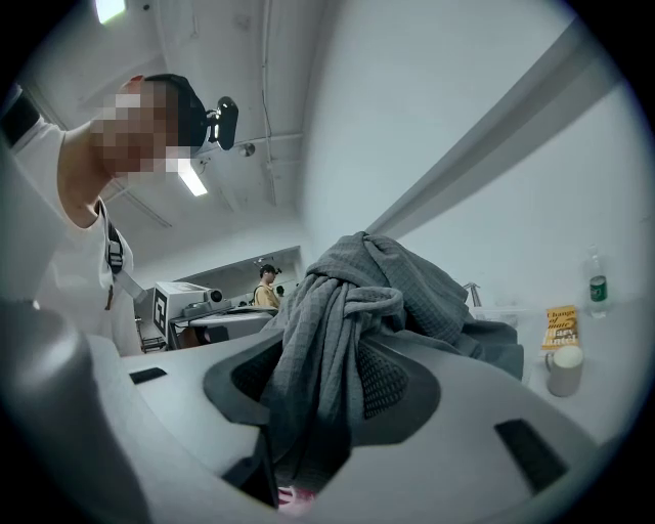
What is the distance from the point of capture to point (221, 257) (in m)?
2.86

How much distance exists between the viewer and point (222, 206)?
2967 mm

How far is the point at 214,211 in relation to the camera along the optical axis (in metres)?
3.02

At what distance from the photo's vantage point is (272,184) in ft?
8.48

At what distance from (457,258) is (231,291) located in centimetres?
506.5

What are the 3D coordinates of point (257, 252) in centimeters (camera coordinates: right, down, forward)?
(-132.1, -9.8, 299.5)

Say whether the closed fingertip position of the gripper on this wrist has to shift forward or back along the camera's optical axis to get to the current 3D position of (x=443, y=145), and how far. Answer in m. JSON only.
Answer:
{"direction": "forward", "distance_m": 0.312}

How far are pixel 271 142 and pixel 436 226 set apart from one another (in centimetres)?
217.4

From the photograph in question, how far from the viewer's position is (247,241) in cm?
301.0

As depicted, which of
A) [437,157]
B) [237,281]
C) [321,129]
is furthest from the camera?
[237,281]

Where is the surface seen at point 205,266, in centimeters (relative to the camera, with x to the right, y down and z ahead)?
(-243.5, 19.8, 276.2)

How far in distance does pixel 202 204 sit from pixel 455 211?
3.85 metres

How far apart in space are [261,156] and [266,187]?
2.782ft

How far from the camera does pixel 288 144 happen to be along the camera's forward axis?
1897mm

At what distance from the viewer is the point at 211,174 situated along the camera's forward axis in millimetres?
2034

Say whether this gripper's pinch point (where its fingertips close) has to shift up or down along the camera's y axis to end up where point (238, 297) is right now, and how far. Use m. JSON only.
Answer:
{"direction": "down", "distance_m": 1.154}

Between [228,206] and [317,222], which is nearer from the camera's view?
[317,222]

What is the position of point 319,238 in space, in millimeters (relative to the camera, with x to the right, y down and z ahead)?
(-45, -282, 2383)

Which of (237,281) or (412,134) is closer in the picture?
(412,134)

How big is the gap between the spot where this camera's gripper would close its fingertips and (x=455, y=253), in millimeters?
883

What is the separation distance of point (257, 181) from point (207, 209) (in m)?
1.35

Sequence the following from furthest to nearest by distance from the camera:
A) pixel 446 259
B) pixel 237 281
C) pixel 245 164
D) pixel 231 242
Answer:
pixel 237 281, pixel 231 242, pixel 245 164, pixel 446 259

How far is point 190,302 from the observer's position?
0.521ft

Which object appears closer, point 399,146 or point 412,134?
point 412,134

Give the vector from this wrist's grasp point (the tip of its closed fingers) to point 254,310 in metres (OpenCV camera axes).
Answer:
(-0.073, 0.010, 0.061)

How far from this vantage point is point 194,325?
13.3 cm

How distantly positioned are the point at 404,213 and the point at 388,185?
24.7 cm
